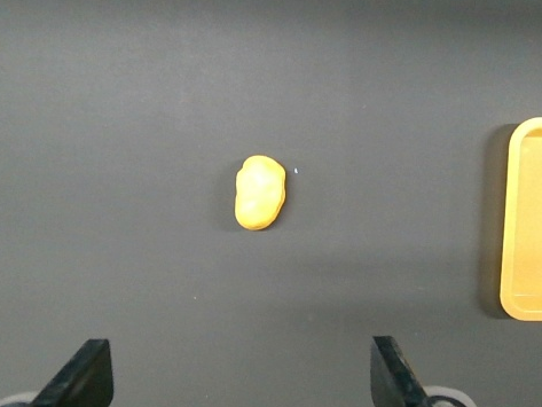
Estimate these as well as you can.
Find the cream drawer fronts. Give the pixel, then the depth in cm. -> No cream drawer fronts in view, so I can't say.
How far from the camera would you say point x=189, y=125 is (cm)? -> Depth: 58.3 cm.
